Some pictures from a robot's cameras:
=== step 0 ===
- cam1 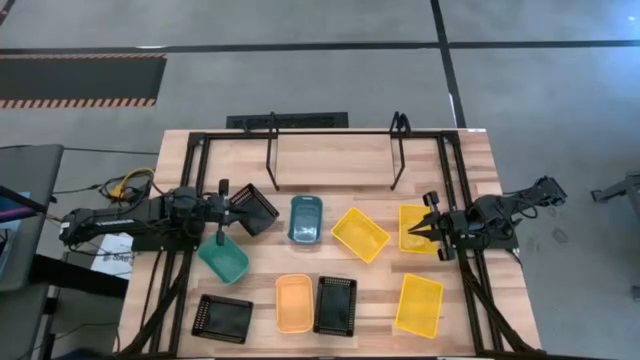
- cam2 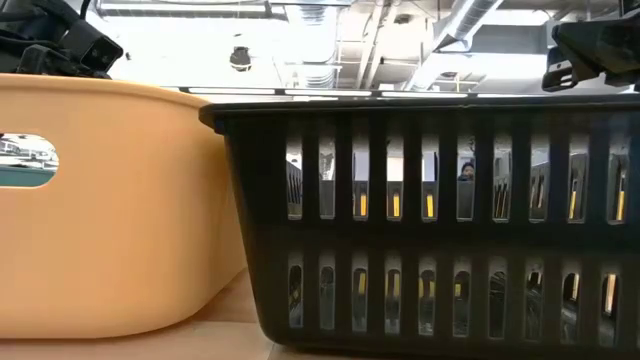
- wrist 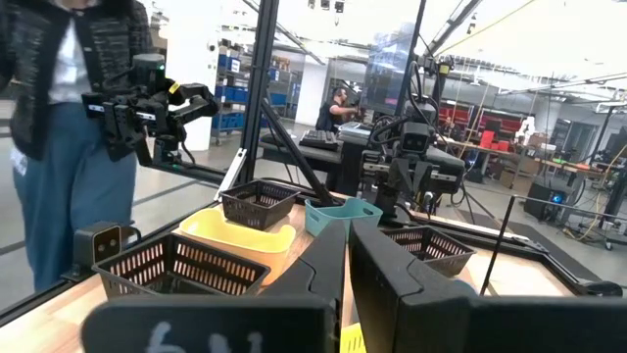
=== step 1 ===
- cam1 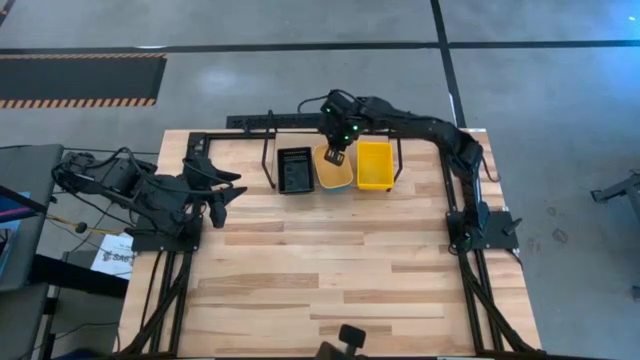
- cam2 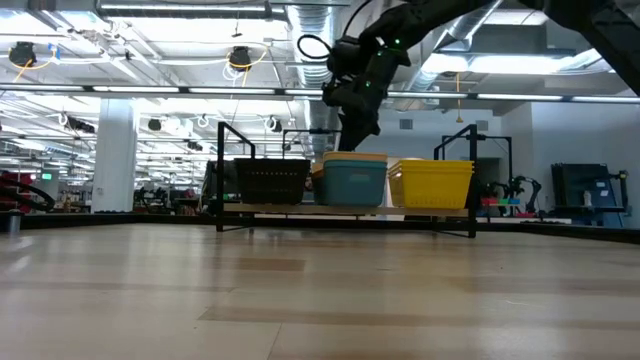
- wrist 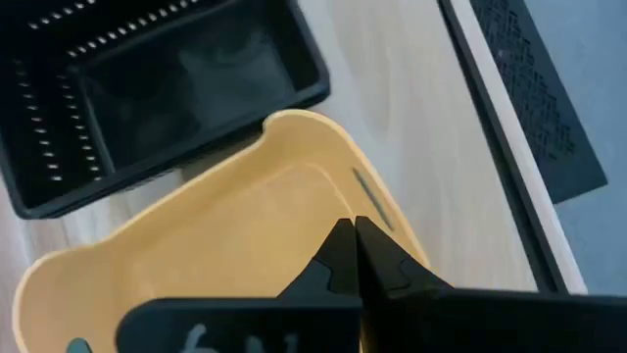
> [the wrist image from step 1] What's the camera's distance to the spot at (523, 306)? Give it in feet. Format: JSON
{"result_ft": 0.1}
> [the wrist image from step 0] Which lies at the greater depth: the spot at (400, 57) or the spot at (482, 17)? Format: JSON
{"result": "spot at (482, 17)"}
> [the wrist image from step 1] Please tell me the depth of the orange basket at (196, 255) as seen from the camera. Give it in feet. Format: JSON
{"result_ft": 0.6}
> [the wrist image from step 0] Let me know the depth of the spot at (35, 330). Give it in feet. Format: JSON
{"result_ft": 1.0}
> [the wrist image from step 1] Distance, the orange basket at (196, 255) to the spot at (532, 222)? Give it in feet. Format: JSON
{"result_ft": 0.7}
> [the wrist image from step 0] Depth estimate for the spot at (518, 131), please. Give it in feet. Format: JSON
{"result_ft": 16.5}
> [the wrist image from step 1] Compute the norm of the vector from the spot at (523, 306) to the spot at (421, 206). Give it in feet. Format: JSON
{"result_ft": 0.6}
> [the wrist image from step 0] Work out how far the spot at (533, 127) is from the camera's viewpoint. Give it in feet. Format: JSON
{"result_ft": 16.3}
